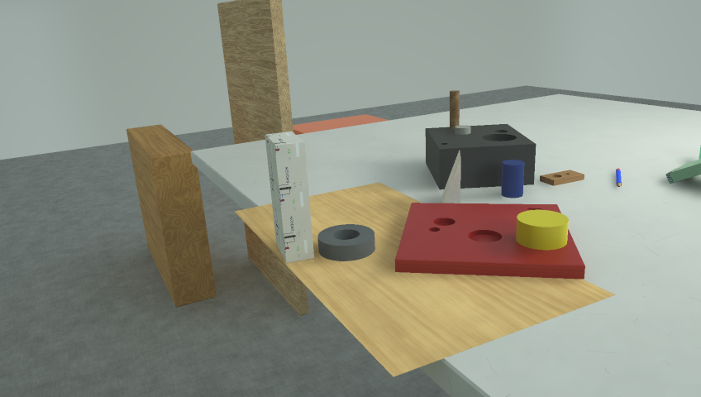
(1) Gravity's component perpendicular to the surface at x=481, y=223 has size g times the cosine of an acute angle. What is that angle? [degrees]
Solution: 0
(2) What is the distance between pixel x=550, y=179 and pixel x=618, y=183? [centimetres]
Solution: 9.5
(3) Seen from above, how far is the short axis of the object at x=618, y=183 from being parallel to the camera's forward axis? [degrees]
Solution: 66
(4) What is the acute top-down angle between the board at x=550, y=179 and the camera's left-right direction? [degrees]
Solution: 23
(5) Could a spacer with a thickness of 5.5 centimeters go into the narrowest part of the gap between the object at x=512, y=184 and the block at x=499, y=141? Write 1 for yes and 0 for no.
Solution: 0
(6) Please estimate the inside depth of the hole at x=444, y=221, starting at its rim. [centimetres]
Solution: 0.7
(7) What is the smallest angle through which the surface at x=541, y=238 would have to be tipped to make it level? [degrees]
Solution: 90
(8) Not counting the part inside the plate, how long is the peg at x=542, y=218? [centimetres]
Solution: 2.6
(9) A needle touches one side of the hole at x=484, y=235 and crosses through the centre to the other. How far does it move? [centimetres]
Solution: 3.8
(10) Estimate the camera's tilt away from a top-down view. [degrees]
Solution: 72
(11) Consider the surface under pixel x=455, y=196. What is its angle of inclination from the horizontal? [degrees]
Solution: 90
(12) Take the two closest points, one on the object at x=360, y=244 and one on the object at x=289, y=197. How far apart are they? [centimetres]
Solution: 0.9
